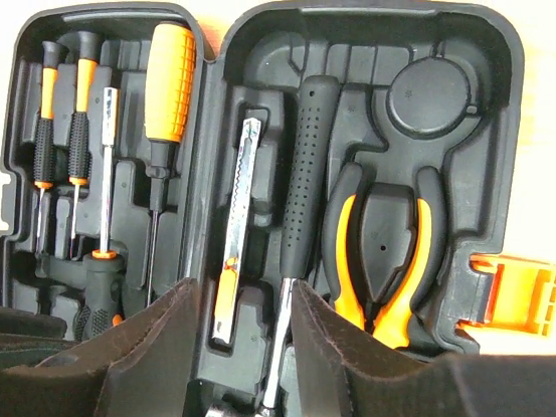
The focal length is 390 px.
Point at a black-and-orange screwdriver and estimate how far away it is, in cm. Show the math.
Location: (54, 50)
Endpoints: (38, 251), (54, 42)
Span in pixels = √((54 − 38)² + (251 − 42)²) = 210 px
Physical span ≈ 13.9 cm
Depth = focal length × physical span / span in pixels = 390 × 13.9 / 210 = 25.8 cm
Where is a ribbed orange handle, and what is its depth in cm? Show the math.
Location: (173, 50)
Endpoints: (161, 139), (176, 24)
Span in pixels = √((176 − 161)² + (139 − 24)²) = 116 px
Physical span ≈ 6.3 cm
Depth = focal length × physical span / span in pixels = 390 × 6.3 / 116 = 21.2 cm
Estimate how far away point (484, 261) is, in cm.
17.8
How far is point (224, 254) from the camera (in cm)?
22.0
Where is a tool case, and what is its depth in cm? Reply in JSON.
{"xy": [427, 72], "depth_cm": 18.5}
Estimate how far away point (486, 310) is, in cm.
17.1
